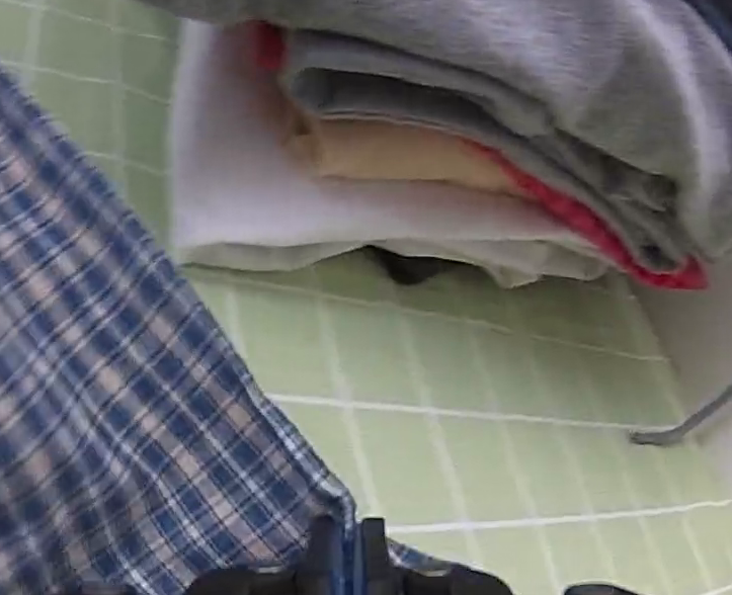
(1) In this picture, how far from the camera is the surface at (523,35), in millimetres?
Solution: Roughly 197 millimetres
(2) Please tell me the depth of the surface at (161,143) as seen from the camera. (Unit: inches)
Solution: Roughly 11.1 inches
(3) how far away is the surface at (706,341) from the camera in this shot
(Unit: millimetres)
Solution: Roughly 407 millimetres
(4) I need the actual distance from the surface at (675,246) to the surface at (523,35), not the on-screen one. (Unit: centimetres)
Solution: Roughly 15.2 centimetres
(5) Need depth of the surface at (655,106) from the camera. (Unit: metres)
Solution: Roughly 0.217 metres
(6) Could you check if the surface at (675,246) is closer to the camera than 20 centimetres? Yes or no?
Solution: No
